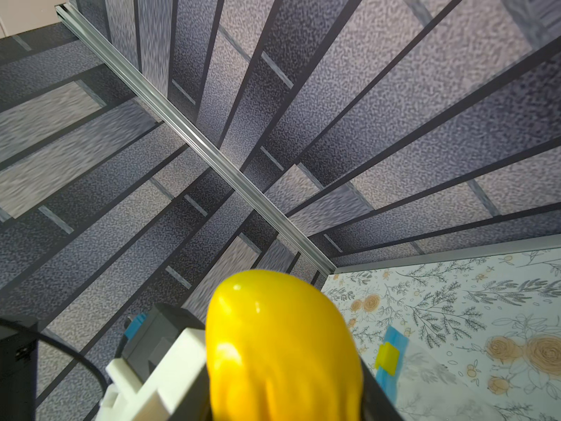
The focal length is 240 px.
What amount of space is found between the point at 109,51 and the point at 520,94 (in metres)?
0.826

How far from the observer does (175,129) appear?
2.105 feet

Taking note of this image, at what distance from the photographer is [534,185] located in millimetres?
311

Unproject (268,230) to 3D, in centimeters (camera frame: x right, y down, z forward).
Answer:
(-3.4, 5.6, 70.2)

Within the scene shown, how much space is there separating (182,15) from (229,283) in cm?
53.9

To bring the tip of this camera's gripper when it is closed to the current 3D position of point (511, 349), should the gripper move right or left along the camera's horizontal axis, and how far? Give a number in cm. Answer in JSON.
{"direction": "right", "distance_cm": 25.9}

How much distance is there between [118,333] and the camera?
18.77 inches

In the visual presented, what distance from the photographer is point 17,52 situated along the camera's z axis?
0.530 metres

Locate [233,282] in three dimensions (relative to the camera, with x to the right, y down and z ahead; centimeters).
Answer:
(-1.4, 2.1, 7.1)

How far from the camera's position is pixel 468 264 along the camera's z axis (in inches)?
14.71

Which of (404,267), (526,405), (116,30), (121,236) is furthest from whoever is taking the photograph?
(116,30)

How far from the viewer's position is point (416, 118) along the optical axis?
0.339 meters

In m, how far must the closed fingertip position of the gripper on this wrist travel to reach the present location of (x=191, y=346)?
0.050

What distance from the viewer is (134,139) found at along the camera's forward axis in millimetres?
592

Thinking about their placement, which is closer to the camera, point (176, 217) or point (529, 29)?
point (529, 29)

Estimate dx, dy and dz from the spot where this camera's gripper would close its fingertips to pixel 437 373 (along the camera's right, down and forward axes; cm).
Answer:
(20.3, 14.6, 20.9)

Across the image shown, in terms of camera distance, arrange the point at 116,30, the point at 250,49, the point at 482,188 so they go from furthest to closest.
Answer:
the point at 116,30 > the point at 250,49 > the point at 482,188

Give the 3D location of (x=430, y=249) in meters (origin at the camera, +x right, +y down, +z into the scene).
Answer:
(0.303, 0.074, 0.475)

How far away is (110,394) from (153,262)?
0.459 metres

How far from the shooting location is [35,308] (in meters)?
0.433

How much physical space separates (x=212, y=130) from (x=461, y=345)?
627mm

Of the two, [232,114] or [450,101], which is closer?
[450,101]

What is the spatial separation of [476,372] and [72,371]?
2.108 ft

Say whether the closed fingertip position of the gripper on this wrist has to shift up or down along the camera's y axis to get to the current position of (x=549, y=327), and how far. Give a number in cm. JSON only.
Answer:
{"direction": "down", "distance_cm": 6.6}

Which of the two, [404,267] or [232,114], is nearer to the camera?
[404,267]

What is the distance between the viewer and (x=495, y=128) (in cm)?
29.8

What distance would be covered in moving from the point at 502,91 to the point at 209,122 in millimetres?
550
